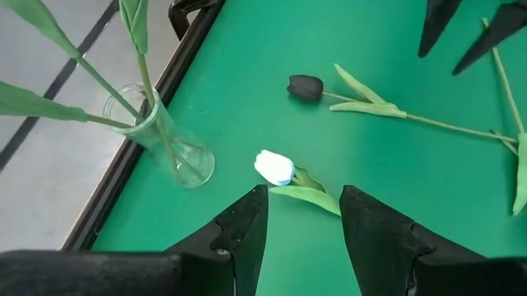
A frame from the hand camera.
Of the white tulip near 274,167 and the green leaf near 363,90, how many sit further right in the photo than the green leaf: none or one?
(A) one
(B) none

B

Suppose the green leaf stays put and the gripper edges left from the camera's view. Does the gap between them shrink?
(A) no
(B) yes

A

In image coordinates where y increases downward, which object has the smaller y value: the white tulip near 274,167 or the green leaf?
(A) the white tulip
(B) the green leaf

B

